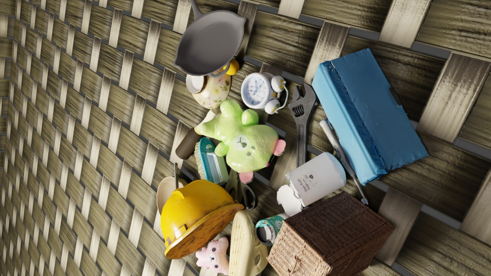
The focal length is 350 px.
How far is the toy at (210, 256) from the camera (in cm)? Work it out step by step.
Opposite edges: (212, 240), (212, 275)
True span across the view ~ 9.4 cm
Span in pixels = 275 - 240 = 35 px
Distance from the camera = focal length * true span / span in pixels = 350 * 9.4 / 35 = 94.0 cm
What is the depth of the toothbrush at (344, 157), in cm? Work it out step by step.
Opposite edges: (322, 120), (368, 204)
True span across the view ~ 18.7 cm
Span in pixels = sqrt((368 - 322)**2 + (204 - 120)**2) = 96 px
Distance from the camera = focal length * true span / span in pixels = 350 * 18.7 / 96 = 68.2 cm
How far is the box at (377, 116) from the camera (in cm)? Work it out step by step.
Opposite edges: (337, 57), (395, 169)
True span across the view ~ 23.4 cm
Span in pixels = sqrt((395 - 337)**2 + (169 - 57)**2) = 126 px
Distance from the camera = focal length * true span / span in pixels = 350 * 23.4 / 126 = 65.0 cm
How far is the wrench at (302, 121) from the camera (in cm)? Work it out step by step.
Opposite edges: (312, 87), (296, 166)
True span across the view ~ 17.3 cm
Span in pixels = sqrt((312 - 296)**2 + (166 - 87)**2) = 81 px
Distance from the camera = focal length * true span / span in pixels = 350 * 17.3 / 81 = 74.8 cm
